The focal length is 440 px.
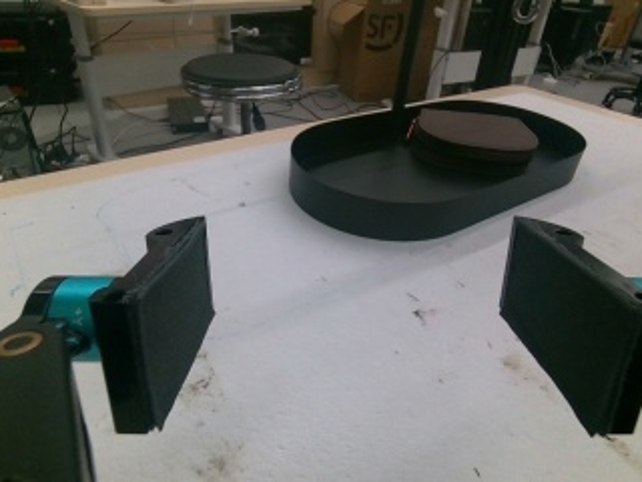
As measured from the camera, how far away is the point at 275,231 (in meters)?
0.309

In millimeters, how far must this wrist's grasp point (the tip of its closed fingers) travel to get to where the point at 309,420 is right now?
99

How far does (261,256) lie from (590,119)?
566 mm

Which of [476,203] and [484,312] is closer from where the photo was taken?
[484,312]

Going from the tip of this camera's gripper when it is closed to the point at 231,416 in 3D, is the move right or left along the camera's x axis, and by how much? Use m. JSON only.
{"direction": "left", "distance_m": 0.047}

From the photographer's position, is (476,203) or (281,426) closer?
(281,426)

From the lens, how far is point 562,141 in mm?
436

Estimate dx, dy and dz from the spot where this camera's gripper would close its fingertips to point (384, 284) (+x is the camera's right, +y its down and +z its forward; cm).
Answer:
(2.9, 1.9, 15.3)

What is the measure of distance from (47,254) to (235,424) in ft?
0.580

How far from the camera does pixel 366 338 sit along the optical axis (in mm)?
226

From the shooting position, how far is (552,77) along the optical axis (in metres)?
3.174

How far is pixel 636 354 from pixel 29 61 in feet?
9.123

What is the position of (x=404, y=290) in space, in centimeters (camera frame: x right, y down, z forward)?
(5.0, 3.0, 26.3)

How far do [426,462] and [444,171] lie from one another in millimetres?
297

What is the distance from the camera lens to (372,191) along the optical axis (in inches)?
14.47

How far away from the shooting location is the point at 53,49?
7.251 feet

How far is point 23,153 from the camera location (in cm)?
146.7

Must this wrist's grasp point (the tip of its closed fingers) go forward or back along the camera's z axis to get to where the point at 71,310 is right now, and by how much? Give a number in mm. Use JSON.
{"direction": "back", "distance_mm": 35}

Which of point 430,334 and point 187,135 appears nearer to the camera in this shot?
point 430,334

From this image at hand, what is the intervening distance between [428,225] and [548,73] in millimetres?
3539

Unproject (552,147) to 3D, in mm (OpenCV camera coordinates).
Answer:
(237, -96, 445)

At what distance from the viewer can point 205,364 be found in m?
0.206

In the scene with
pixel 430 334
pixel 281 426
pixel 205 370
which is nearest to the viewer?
pixel 281 426

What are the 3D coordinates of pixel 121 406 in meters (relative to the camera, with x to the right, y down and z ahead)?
(-0.036, 0.029, 0.077)

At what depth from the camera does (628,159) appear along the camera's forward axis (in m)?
0.482

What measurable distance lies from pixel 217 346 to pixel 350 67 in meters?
2.629

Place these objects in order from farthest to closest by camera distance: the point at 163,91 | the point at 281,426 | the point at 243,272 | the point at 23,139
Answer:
the point at 163,91 > the point at 23,139 > the point at 243,272 > the point at 281,426
